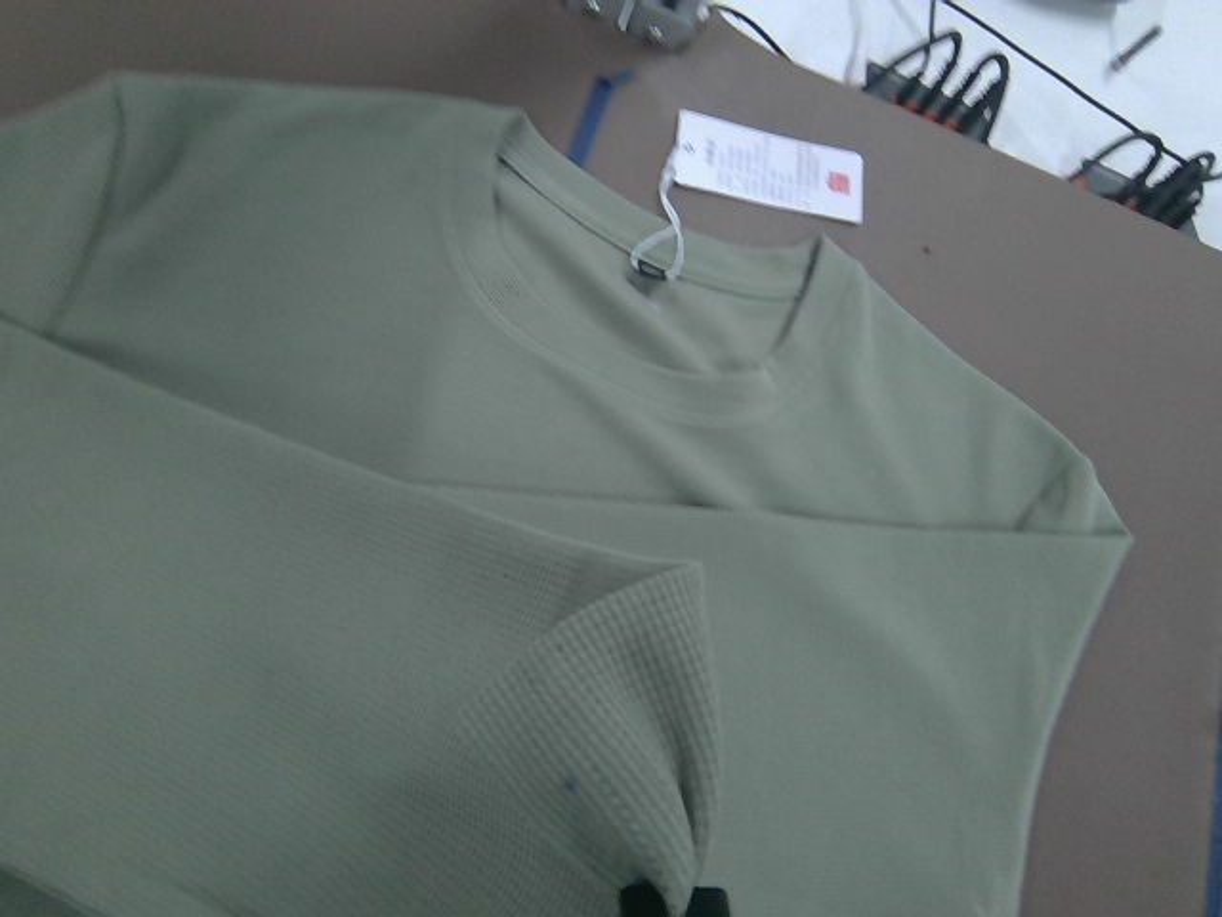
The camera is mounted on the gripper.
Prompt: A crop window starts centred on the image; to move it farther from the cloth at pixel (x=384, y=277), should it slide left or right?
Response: right

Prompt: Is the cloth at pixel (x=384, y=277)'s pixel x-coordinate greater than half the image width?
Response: no

